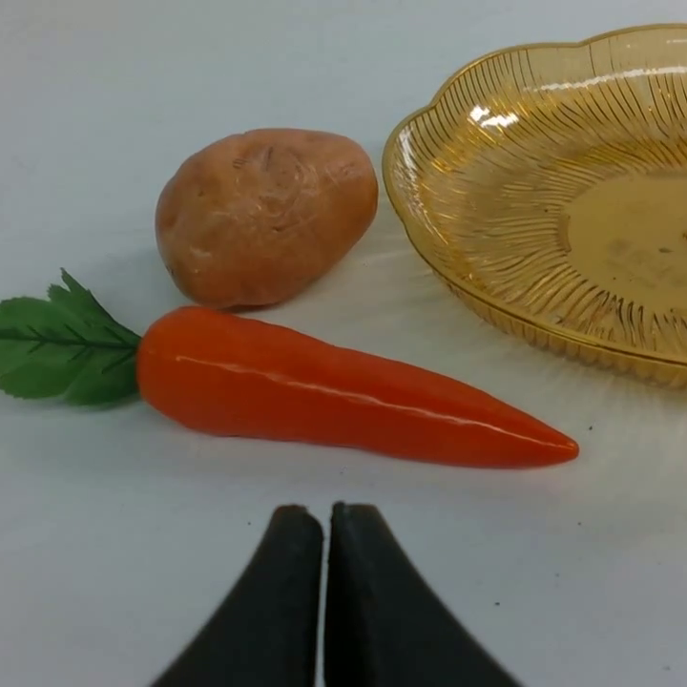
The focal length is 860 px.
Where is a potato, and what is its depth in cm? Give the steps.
Pixel: (269, 198)
Edge pixels: (156, 222), (375, 212)
Apparent span = √((375 − 156)² + (222 − 212)²) = 219 px
Actual span ≈ 8.7 cm
Depth = focal length × actual span / apparent span = 860 × 8.7 / 219 = 34.2 cm
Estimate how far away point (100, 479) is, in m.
0.282
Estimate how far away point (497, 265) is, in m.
0.346
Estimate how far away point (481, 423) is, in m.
0.264
